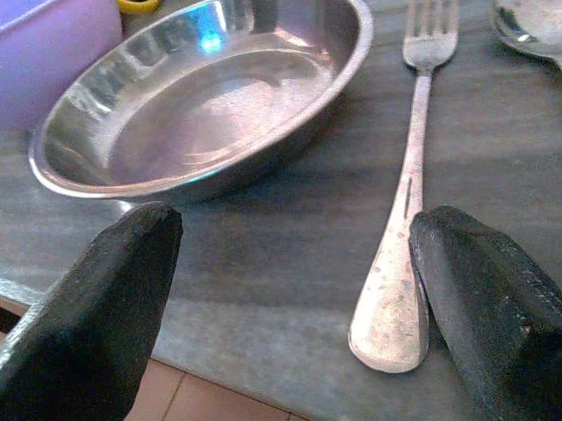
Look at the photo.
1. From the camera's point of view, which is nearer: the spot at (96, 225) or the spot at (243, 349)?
the spot at (243, 349)
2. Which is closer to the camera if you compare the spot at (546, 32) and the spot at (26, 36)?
the spot at (546, 32)
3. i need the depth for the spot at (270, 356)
about 3.9 inches
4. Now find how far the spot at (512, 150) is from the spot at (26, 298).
about 7.6 inches
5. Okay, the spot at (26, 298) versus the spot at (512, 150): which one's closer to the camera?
the spot at (512, 150)
